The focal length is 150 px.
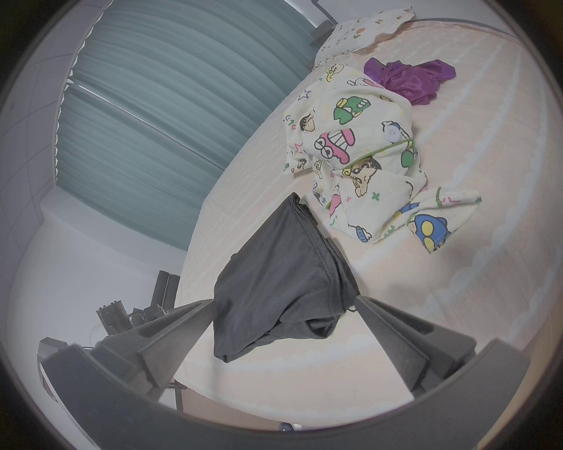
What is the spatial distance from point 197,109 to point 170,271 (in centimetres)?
217.4

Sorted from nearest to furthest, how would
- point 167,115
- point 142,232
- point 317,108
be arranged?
point 317,108, point 167,115, point 142,232

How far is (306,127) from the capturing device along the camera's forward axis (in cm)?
21.3

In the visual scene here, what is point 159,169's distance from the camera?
137.3 centimetres

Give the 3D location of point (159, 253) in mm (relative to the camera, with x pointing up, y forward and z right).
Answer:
(-436, 1957, -1889)

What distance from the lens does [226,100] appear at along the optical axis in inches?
43.31

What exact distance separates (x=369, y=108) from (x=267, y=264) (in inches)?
10.14

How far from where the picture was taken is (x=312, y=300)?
0.161 m

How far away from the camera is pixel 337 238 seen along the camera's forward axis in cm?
19.8

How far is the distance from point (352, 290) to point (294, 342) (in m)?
0.108

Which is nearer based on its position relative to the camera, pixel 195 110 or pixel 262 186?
pixel 262 186

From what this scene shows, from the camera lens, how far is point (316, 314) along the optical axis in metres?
0.145

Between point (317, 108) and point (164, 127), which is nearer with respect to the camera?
point (317, 108)

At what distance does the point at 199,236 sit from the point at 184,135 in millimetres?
1116

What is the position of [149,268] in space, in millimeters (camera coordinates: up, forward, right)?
(-629, 1773, -1951)

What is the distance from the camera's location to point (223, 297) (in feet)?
0.982

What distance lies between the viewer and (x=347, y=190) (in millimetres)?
169

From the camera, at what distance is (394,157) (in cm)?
11.9

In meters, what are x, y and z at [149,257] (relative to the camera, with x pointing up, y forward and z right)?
(-0.477, 1.787, -1.964)

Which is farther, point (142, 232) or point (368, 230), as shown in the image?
point (142, 232)

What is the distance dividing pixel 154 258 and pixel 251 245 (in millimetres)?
2456

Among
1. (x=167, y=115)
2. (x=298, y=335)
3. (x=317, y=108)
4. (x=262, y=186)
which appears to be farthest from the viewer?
(x=167, y=115)

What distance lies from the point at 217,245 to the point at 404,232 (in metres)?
0.554
